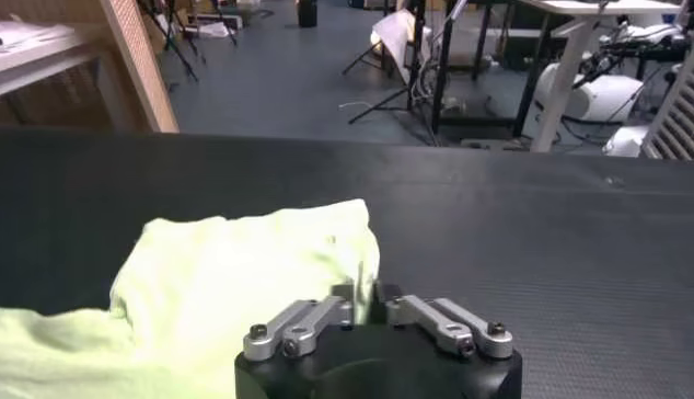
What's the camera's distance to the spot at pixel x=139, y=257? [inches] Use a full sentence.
From the lens, the spot at pixel x=139, y=257 is about 9.2 inches away.

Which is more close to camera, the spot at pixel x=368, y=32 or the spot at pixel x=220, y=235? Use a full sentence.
Of the spot at pixel x=368, y=32 and the spot at pixel x=220, y=235, the one in front from the camera's view is the spot at pixel x=220, y=235.

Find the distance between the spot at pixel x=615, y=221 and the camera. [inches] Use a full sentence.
Seen from the camera, the spot at pixel x=615, y=221 lies at a depth of 10.7 inches.

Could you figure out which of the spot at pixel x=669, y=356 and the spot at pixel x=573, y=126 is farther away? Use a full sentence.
For the spot at pixel x=669, y=356 versus the spot at pixel x=573, y=126, the deeper object is the spot at pixel x=573, y=126.

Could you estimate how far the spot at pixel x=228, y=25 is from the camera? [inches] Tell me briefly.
The spot at pixel x=228, y=25 sits 170.9 inches from the camera.

